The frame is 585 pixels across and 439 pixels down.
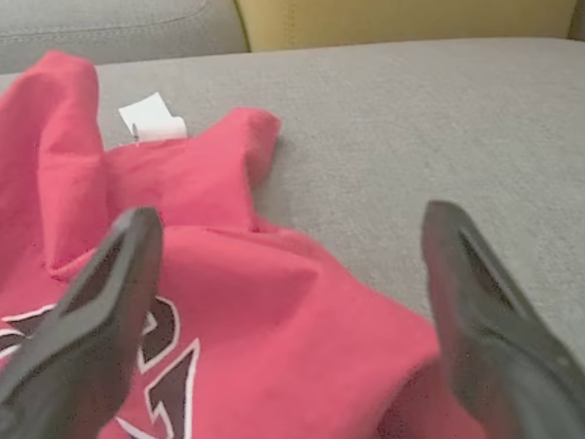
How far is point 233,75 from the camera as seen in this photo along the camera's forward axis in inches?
16.85

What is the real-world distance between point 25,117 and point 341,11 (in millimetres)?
363

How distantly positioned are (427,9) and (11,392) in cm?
56.0

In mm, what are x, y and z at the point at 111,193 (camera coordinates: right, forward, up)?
(-75, 265, 11)

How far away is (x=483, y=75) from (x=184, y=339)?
0.30m

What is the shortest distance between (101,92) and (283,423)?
290 mm

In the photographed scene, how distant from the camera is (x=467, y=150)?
0.35 metres

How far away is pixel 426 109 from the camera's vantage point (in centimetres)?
38.2

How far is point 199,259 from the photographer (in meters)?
0.18

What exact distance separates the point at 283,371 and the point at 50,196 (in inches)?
5.07

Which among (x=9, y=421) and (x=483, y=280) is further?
(x=483, y=280)

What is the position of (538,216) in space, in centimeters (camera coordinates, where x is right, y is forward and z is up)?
(11.5, 30.6, 0.2)

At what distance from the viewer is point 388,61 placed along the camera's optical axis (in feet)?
1.47

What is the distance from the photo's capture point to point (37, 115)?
271 millimetres

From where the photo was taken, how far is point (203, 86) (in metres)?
0.41

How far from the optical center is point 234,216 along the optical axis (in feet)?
0.88

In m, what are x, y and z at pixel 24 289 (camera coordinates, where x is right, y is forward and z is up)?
(-0.105, 0.253, -0.027)

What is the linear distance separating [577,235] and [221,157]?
165 mm

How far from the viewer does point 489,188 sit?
0.32 meters
